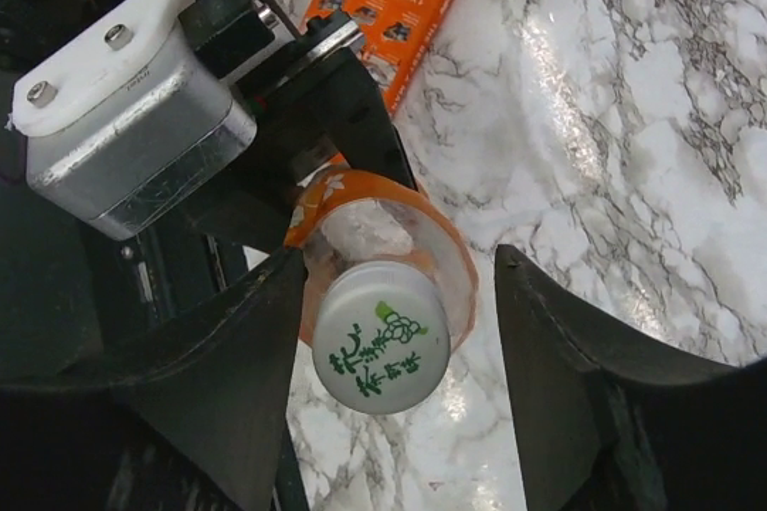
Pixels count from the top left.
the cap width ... 2.9 cm
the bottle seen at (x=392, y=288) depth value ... 11.7 cm
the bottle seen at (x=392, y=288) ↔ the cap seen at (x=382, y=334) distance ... 1.0 cm
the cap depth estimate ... 11.6 cm
